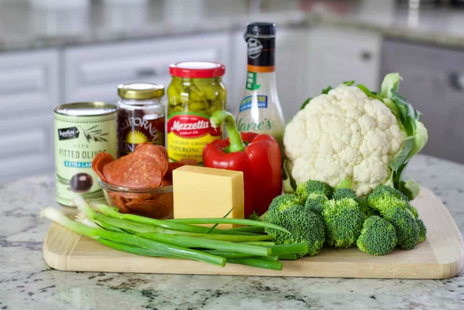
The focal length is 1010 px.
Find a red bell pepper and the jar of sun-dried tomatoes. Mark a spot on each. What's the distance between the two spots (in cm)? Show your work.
Red bell pepper: at (247, 161), depth ≈ 116.0 cm
Jar of sun-dried tomatoes: at (139, 115), depth ≈ 117.7 cm
Offset across the image ≈ 13.6 cm
Depth offset = 117.7 - 116.0 = 1.7 cm
Distance = √(offset across the image² + depth offset²) = √(13.6² + 1.7²) = 13.7 cm
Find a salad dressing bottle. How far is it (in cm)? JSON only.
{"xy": [261, 85], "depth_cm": 122.5}
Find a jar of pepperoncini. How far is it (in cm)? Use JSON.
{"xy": [193, 109], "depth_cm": 118.1}
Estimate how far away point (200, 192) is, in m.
1.08
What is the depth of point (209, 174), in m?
1.08
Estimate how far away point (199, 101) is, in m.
1.18
